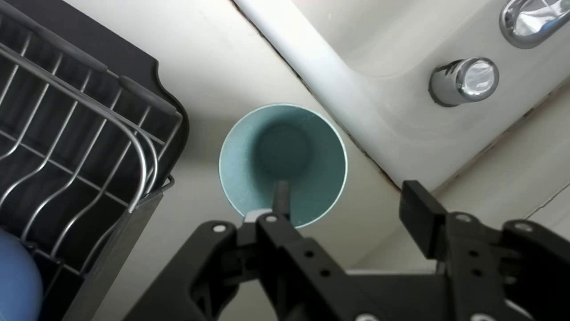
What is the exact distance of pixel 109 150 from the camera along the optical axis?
31.9cm

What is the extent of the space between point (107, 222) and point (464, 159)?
383 millimetres

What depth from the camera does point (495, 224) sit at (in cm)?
29.4

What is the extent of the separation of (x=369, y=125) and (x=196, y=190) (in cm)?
20.9

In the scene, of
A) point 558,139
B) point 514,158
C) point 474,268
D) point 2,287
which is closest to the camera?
point 474,268

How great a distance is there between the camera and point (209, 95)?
0.36 m

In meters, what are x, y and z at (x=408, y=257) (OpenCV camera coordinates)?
(0.122, 0.096, 0.331)

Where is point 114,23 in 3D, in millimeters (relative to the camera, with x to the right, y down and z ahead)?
(-183, -148, 346)

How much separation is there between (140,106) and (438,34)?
0.32 meters

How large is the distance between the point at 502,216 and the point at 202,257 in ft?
0.96

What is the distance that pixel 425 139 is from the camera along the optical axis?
1.182ft

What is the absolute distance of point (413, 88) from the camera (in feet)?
1.17

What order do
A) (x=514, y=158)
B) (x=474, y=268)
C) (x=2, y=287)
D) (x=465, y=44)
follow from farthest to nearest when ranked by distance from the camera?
(x=465, y=44) → (x=514, y=158) → (x=2, y=287) → (x=474, y=268)

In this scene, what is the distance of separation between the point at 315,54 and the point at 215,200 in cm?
19.7

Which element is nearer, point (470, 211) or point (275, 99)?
point (470, 211)

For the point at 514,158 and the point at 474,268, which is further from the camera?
the point at 514,158

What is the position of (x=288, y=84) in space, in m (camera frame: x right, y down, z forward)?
(0.002, -0.086, 0.360)

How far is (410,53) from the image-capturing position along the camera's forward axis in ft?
1.17

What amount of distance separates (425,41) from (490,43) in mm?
67

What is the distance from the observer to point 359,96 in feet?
1.17

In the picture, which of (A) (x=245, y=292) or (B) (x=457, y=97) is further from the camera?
(A) (x=245, y=292)

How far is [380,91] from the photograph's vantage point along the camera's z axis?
0.36 m

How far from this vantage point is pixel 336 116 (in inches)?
14.35
